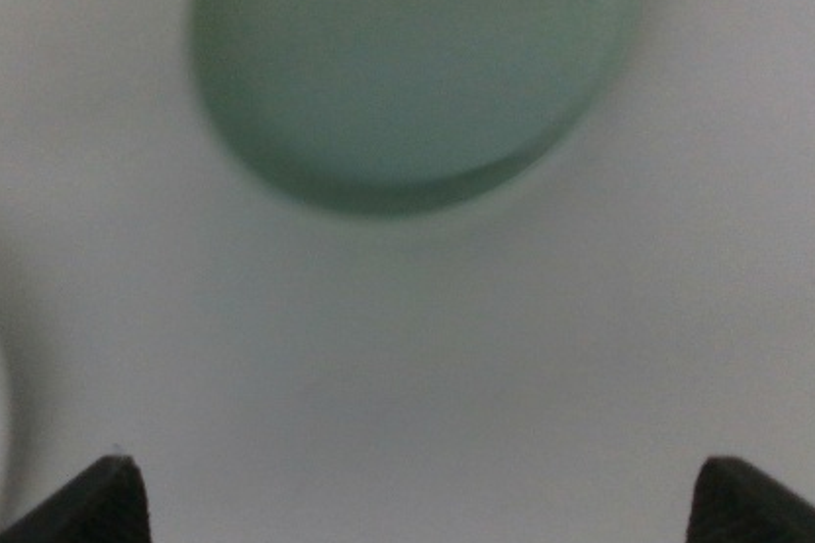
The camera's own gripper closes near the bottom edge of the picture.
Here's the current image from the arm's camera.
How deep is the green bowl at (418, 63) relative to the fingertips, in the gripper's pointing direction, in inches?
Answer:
11.0 inches
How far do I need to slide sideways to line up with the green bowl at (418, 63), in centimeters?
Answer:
right 1.4 centimeters
